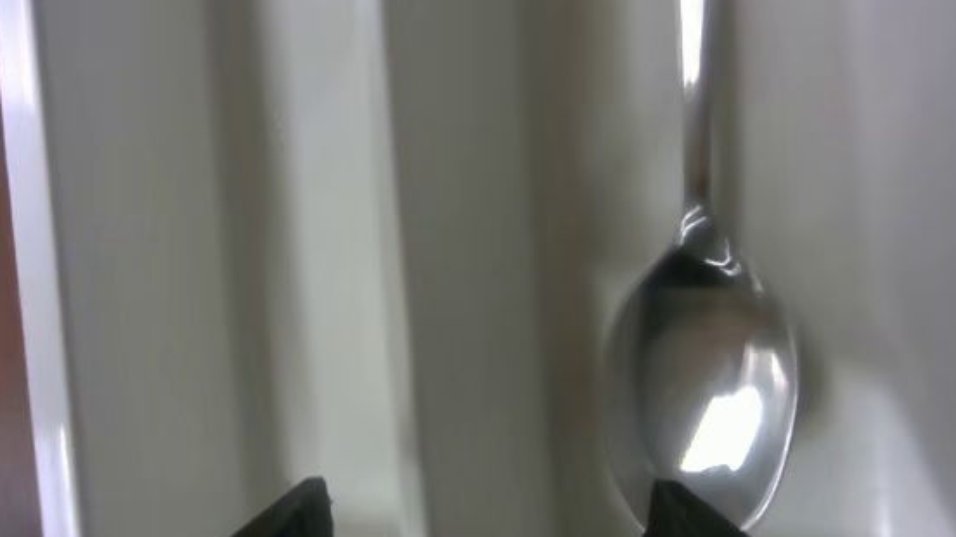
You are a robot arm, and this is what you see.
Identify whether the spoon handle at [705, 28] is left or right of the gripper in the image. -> Right
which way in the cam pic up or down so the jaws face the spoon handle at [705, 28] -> Up
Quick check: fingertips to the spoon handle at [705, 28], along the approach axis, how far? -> 72 mm
